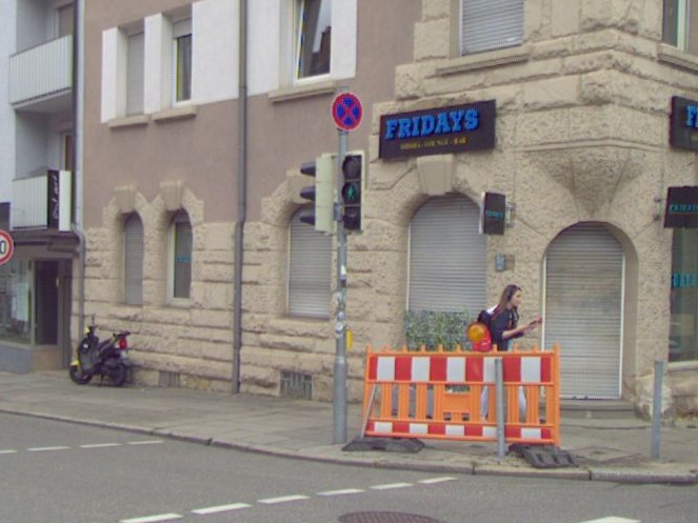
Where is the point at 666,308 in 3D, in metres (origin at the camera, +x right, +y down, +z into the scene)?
(3.96, 0.59, 13.90)

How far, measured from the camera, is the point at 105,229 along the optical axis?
2044 centimetres

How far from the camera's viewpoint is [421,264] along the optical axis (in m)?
15.1

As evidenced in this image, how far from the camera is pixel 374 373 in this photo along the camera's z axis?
1169 centimetres

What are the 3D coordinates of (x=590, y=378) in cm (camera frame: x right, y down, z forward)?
(302, 144, 1381)

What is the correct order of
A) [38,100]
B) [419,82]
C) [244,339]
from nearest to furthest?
[419,82] < [244,339] < [38,100]

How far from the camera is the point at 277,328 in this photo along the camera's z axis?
1685cm

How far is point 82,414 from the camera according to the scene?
15060 millimetres

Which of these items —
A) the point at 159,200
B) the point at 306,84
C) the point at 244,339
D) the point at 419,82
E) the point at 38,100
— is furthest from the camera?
the point at 38,100

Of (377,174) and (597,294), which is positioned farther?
(377,174)

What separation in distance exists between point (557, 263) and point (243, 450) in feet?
15.7

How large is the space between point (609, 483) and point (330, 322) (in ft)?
21.6

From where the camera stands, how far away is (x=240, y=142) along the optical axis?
57.4 feet

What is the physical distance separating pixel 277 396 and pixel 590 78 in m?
6.75

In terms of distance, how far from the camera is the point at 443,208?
14.9 meters

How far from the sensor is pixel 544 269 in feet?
44.9

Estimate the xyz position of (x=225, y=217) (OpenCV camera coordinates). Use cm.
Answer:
(-214, -74, 1788)

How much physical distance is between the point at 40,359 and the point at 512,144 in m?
13.2

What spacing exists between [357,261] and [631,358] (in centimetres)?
407

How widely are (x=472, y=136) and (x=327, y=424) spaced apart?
13.5 feet

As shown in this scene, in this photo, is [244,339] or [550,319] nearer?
[550,319]

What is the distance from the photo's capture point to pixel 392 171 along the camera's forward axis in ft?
50.0

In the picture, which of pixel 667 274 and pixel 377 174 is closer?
pixel 667 274
